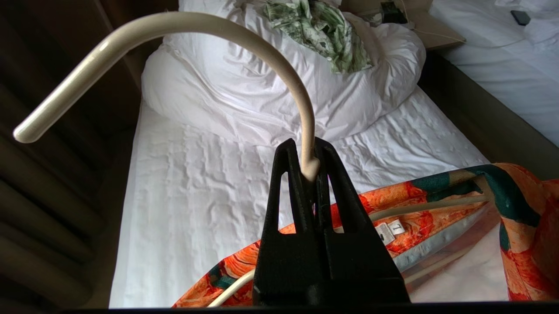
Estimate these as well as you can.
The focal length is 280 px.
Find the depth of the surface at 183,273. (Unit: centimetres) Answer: The camera is 76.1 centimetres from the surface at 183,273.
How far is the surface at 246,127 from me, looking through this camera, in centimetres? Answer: Somewhere near 102.8 centimetres.
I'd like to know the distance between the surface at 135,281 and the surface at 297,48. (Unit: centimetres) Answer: Straight line: 81.4 centimetres.
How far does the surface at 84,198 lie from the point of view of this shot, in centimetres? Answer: The surface at 84,198 sits about 157.8 centimetres away.
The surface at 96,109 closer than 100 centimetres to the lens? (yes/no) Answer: no
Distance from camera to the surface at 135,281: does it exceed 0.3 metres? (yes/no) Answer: yes
